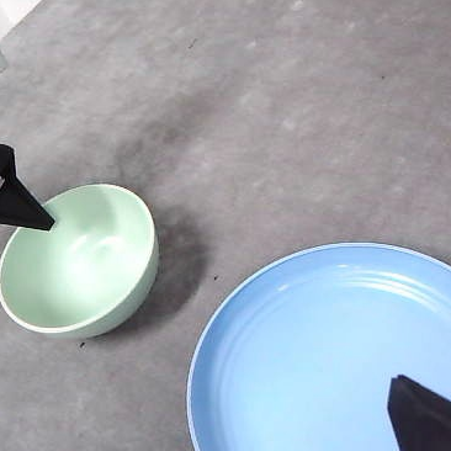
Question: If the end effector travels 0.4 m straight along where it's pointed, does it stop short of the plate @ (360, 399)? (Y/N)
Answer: N

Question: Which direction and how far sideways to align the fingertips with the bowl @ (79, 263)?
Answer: left 93 mm

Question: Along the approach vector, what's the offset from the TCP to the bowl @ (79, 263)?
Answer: approximately 353 mm

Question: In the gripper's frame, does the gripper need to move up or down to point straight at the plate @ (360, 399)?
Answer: down

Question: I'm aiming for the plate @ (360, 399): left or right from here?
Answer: right

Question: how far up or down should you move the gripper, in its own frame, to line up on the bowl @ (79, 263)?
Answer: down 107 mm

